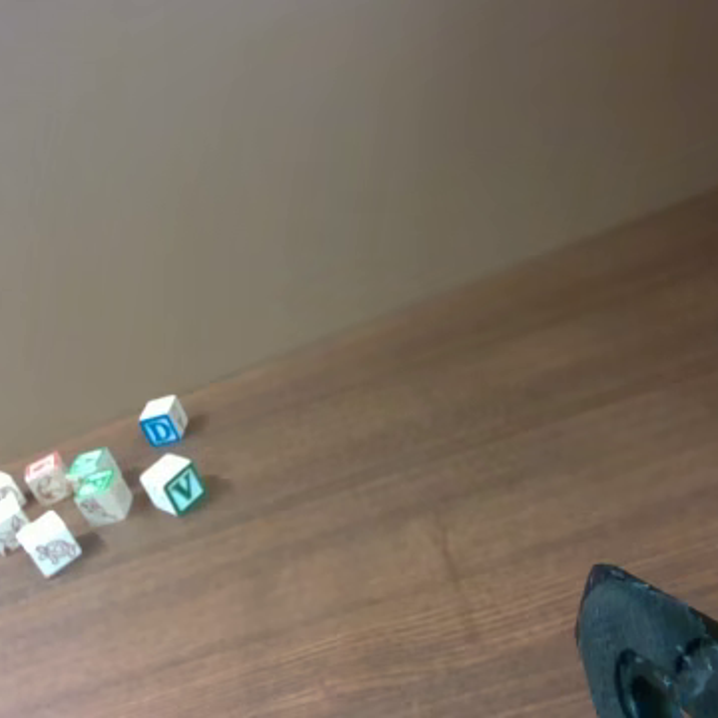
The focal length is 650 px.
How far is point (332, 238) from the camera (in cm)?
58.8
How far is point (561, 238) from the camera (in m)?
0.603
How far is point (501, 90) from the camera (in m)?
0.547
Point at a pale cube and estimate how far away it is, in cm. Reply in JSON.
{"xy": [44, 537], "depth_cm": 44.7}
